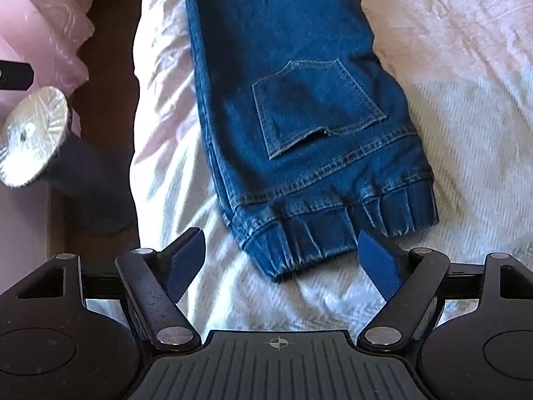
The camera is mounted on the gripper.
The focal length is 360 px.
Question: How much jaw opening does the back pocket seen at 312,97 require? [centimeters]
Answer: ~11.1 cm

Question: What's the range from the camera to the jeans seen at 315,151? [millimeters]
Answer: ~334 mm

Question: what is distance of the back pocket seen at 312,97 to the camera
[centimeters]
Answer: ~37.4 cm

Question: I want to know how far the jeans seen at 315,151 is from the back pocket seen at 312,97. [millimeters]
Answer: ~69 mm

